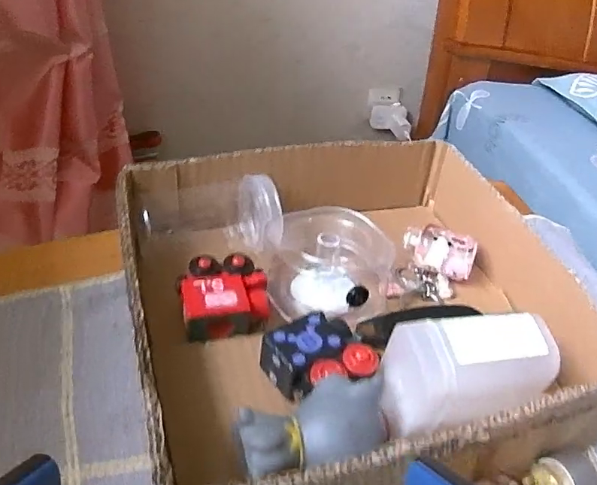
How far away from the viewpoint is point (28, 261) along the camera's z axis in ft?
1.258

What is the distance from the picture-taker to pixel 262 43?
1129 millimetres

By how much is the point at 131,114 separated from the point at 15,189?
0.442 meters

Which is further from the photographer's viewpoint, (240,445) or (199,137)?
(199,137)

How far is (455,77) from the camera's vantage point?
43.35 inches

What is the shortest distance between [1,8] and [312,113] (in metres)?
0.766

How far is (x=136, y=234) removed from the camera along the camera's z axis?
343 millimetres

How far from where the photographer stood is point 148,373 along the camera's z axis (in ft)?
0.745

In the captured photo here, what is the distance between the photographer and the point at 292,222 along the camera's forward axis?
0.362m

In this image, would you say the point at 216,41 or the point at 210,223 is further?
the point at 216,41

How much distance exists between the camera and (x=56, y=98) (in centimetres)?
73.3

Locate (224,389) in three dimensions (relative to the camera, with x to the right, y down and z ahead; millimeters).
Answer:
(-39, 78, 292)

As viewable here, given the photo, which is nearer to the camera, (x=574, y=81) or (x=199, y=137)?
(x=574, y=81)

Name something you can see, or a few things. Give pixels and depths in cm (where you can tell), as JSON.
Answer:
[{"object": "white bottle", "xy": [466, 370], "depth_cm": 24.4}, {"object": "bed", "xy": [572, 188], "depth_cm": 80.7}, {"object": "pink keychain toy", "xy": [440, 253], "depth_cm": 37.5}, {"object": "red toy car", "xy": [222, 298], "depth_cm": 31.0}, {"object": "pink curtain", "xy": [30, 50], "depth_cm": 68.7}, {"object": "clear container", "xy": [331, 265]}]

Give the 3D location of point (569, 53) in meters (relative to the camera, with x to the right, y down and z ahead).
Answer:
(0.614, -0.443, 1.112)

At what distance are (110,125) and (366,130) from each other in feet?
2.161

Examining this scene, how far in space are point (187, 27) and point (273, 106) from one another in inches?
10.59

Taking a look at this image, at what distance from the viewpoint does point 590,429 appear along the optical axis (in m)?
0.270
